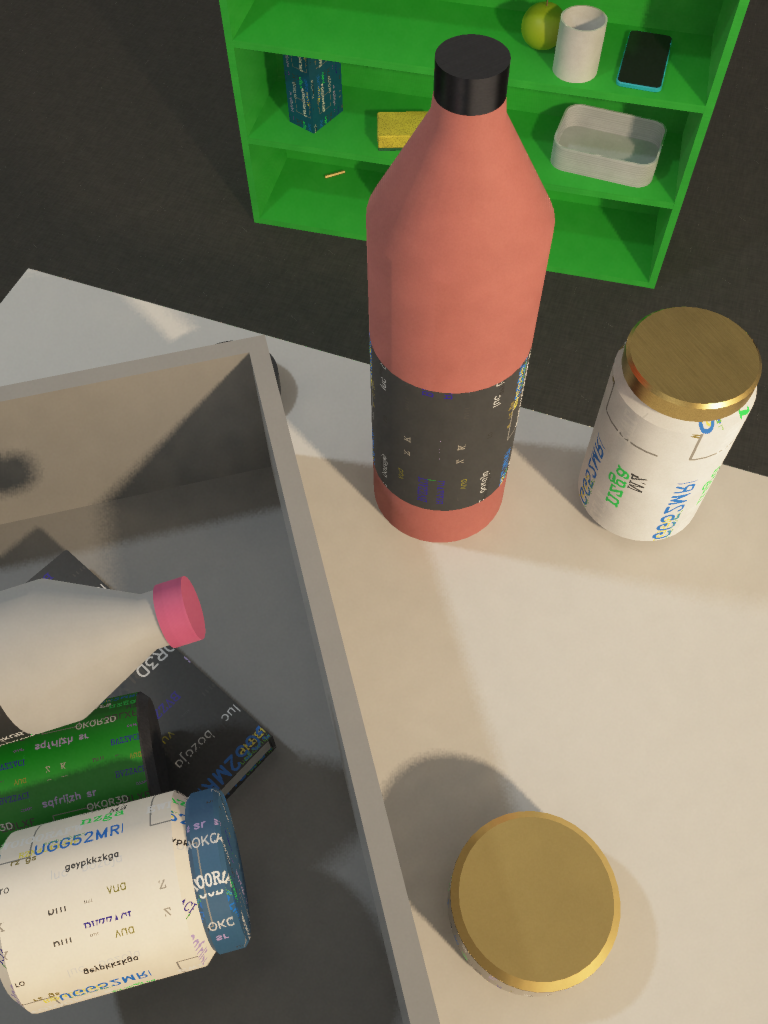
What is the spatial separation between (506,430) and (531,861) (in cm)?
23.1

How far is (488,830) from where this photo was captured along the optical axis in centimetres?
48.0

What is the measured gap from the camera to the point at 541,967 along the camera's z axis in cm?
44.7

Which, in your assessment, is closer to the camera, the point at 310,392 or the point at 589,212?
the point at 310,392

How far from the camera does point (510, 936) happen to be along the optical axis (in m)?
0.454

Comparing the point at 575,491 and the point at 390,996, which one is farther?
the point at 575,491

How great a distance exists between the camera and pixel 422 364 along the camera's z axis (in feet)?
1.520

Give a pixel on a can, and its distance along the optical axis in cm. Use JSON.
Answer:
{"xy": [533, 904], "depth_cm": 46.1}

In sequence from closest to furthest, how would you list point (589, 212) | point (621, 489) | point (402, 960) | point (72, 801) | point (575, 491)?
point (402, 960) < point (72, 801) < point (621, 489) < point (575, 491) < point (589, 212)

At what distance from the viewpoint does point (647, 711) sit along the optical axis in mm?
549

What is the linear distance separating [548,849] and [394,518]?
8.93 inches

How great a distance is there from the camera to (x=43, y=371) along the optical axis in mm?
688

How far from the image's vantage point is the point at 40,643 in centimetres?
39.1

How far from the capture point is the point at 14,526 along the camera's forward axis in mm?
615

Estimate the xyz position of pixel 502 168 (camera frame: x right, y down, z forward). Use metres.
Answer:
(0.050, -0.144, 0.391)

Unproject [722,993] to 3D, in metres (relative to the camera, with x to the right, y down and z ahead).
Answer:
(0.171, 0.244, 0.471)

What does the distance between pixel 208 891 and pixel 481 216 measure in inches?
12.15

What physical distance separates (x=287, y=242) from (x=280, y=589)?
148.6 centimetres

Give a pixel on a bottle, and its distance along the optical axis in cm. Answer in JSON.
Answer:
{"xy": [81, 646], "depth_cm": 39.7}
